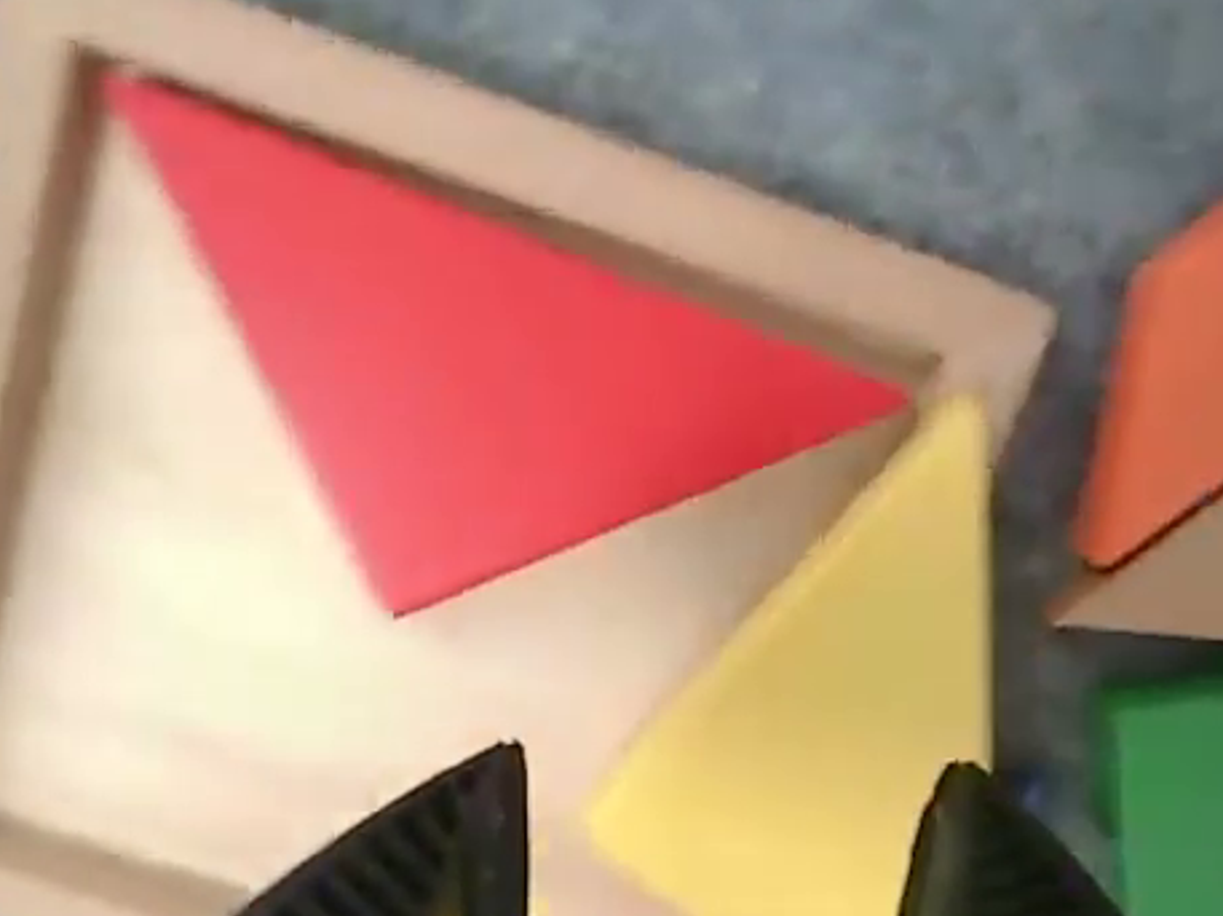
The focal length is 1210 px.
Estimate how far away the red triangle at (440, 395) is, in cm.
14.5
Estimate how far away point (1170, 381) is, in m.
0.141
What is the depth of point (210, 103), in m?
0.141
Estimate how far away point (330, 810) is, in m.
0.168
